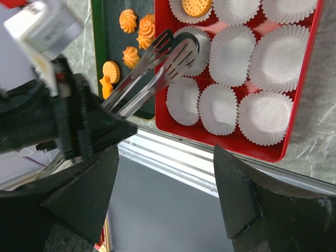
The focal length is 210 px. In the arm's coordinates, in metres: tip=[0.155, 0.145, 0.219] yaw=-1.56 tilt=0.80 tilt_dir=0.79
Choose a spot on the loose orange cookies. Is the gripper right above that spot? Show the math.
Loose orange cookies: pixel (110, 70)
Going straight down, the gripper lands at: (248, 101)
Error right in the picture ~ -0.298 m
Error up in the picture ~ 0.032 m
Picture right, in the arm's axes = (cos(yaw), sin(yaw)) = (cos(-1.56), sin(-1.56)) = (0.011, -1.000)
Picture up, in the arm's axes = (-sin(yaw), cos(yaw)) = (1.000, 0.011)
Move = error right * picture right + error up * picture up = -0.298 * (0.011, -1.000) + 0.032 * (1.000, 0.011) = (0.029, 0.298) m
Target = tip + move = (0.155, 0.145) + (0.029, 0.298) = (0.184, 0.443) m
Length of the move = sqrt(0.029**2 + 0.298**2) = 0.299 m
Lined up (within 0.02 m)? 0.299 >= 0.02, so no
